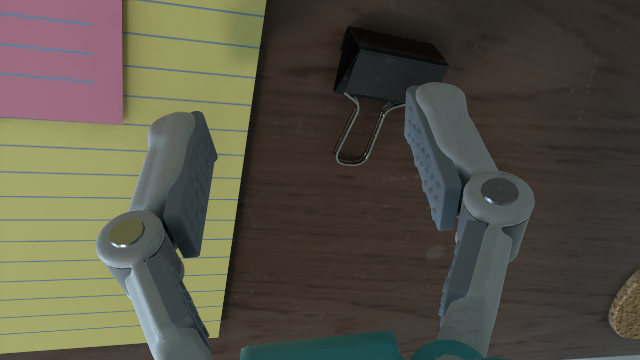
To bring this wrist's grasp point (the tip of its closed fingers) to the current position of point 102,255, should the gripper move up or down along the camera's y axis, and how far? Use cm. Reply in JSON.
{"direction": "down", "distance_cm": 2.4}

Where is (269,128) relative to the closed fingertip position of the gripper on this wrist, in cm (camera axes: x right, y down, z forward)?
(-1.5, -0.9, 5.5)

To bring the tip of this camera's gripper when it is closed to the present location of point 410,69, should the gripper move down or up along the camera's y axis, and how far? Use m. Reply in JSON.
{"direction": "up", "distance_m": 0.026}

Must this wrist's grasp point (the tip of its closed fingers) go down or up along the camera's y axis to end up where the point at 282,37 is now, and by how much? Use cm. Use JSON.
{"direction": "up", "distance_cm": 3.6}

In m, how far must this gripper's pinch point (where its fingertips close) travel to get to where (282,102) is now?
0.054

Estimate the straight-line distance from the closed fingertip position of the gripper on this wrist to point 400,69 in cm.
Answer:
5.3

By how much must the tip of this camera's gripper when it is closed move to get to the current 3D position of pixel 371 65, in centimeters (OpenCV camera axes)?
(1.9, -2.6, 3.3)

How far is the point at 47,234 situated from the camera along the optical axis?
169 millimetres

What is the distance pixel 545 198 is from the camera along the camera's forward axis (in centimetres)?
23.5

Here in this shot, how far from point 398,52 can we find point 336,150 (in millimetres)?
45

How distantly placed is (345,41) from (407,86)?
25mm

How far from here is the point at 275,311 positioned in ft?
0.773

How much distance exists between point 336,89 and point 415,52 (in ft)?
0.093

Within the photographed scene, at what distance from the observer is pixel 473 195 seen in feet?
0.302

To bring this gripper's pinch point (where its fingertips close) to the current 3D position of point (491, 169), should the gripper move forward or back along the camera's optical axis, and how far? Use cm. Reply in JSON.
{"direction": "back", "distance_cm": 2.2}

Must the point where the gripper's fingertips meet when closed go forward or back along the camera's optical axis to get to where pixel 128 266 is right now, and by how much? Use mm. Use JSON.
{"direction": "back", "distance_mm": 29}

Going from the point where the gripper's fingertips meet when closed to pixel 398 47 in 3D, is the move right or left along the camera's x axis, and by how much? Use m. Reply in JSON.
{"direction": "right", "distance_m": 0.028}

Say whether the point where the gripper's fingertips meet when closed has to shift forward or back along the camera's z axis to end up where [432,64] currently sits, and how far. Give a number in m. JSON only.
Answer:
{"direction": "forward", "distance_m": 0.037}

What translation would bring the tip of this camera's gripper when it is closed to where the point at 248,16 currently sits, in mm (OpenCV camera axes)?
(-18, -38, 22)

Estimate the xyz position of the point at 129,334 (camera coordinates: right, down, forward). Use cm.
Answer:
(-8.2, 6.6, 20.8)
